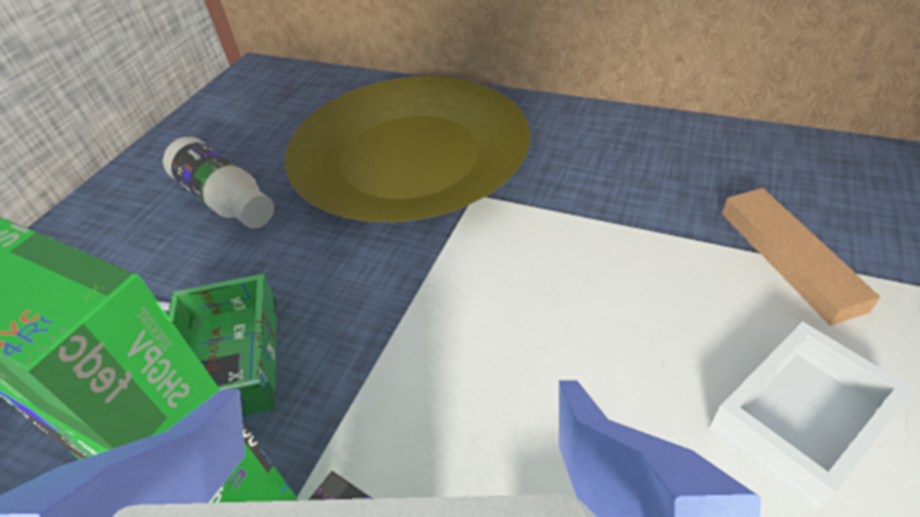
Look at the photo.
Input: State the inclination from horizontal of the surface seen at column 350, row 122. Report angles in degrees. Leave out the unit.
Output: 20
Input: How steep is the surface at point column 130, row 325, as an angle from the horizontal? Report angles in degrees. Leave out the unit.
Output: 90
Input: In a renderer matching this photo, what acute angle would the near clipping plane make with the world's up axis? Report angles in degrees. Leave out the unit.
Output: 46
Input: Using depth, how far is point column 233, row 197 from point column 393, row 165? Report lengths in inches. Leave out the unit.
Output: 5.6
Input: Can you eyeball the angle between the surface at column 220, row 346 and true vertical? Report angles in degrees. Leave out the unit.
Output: 90
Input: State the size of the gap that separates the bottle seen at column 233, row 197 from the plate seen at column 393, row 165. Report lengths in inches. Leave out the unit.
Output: 0.8
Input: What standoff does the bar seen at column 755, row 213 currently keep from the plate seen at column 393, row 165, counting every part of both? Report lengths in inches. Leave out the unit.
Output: 6.5
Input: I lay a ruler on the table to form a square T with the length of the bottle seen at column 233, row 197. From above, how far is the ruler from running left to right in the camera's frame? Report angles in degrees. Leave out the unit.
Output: 42
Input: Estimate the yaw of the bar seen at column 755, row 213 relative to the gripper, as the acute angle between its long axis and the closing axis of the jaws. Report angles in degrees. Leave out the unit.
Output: 74
